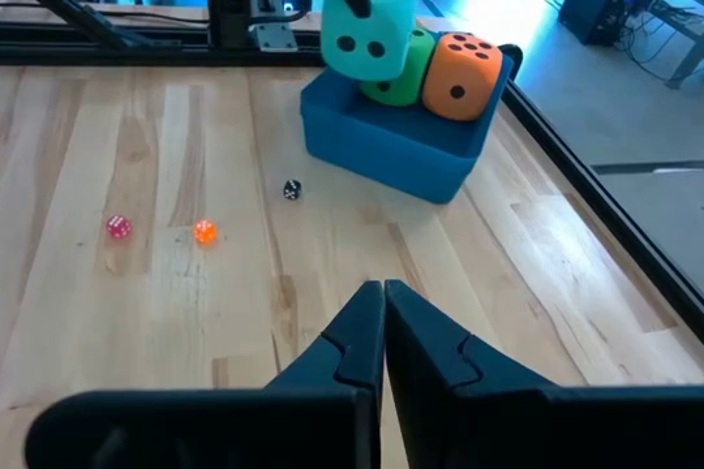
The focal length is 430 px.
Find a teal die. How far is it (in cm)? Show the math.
Position in the image: (366, 25)
Opposite edges: (321, 40), (408, 40)
Span in the image = 408 - 321 = 87 px
Actual span ≈ 7.9 cm
Depth = focal length · actual span / span in the image = 430 · 7.9 / 87 = 39.0 cm
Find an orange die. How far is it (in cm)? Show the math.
Position in the image: (464, 69)
Opposite edges: (448, 117), (475, 37)
Span in the image = √((475 - 448)² + (117 - 37)²) = 84 px
Actual span ≈ 10.3 cm
Depth = focal length · actual span / span in the image = 430 · 10.3 / 84 = 52.7 cm
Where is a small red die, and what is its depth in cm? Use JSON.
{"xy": [120, 227], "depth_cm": 35.3}
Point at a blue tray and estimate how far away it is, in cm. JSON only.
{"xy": [410, 149], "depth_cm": 39.3}
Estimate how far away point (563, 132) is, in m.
2.279
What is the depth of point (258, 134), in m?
0.474
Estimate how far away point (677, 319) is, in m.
0.376
